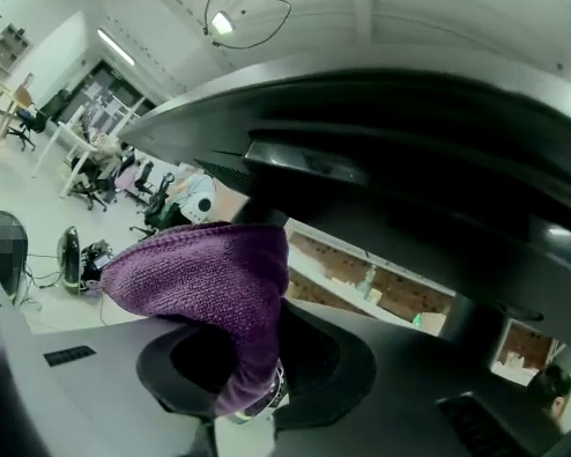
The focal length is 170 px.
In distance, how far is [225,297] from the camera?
69 millimetres

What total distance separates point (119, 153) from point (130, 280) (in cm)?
289.0

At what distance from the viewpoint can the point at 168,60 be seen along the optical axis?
81.09 inches

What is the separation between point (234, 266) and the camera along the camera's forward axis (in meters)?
0.079

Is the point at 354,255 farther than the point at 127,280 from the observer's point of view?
Yes

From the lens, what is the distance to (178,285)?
0.068m

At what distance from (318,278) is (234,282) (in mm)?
1220

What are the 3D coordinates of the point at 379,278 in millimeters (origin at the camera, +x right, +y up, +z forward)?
(904, -481, 1595)

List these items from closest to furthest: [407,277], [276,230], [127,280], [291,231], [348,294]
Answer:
[127,280]
[276,230]
[348,294]
[407,277]
[291,231]

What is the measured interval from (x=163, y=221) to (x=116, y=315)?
5.766 ft

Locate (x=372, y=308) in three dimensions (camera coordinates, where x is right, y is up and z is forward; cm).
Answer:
(51.7, -47.0, 96.2)

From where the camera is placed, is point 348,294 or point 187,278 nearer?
point 187,278

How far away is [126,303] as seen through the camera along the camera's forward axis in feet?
0.220

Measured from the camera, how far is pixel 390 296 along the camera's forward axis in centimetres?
147.6

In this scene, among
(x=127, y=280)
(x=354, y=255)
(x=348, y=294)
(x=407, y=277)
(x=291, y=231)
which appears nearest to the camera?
(x=127, y=280)

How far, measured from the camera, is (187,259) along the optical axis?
7.6 centimetres

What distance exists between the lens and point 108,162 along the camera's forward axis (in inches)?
61.88

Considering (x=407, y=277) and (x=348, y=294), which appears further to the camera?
(x=407, y=277)

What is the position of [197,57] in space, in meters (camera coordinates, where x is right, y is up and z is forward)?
(-1.368, 2.794, 1.864)

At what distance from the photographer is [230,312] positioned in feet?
0.220

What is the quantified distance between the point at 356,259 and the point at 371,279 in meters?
0.423

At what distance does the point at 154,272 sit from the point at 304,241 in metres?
2.177

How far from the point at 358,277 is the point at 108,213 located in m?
3.569
